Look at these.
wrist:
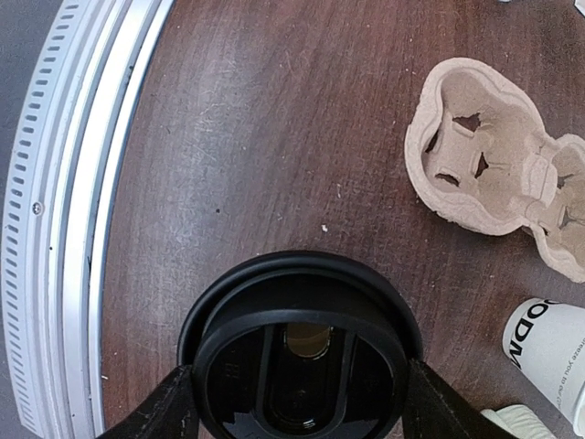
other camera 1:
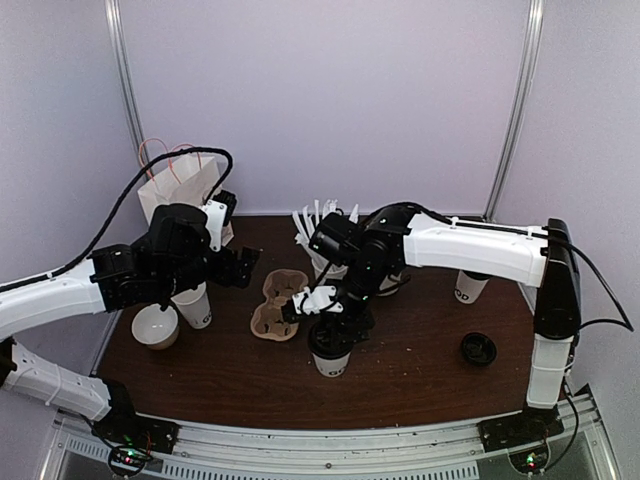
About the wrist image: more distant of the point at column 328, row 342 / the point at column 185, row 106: the point at column 185, row 106
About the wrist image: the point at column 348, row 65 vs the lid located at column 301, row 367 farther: the point at column 348, row 65
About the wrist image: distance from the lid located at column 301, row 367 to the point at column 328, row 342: 0.012 m
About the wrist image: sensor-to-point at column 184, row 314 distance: 0.208 m
